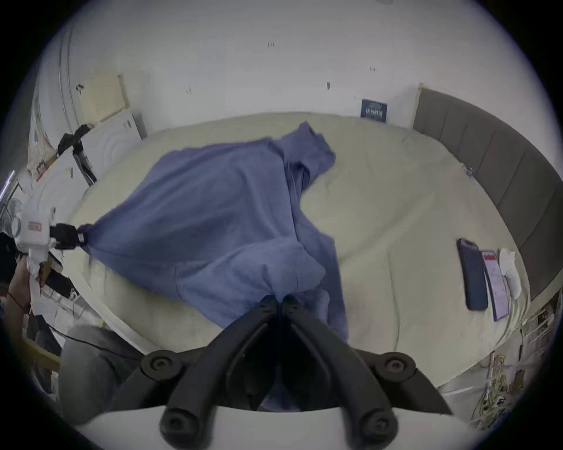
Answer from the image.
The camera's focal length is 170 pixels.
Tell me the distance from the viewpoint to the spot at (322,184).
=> Around 32.7 cm.
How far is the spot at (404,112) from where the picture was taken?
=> Around 73.3 cm.
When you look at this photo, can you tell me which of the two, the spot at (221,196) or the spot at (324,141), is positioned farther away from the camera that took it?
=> The spot at (324,141).
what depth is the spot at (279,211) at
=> Around 26.0 cm.
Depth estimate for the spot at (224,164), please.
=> Around 35.8 cm.
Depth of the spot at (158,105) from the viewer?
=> Around 89.6 cm.
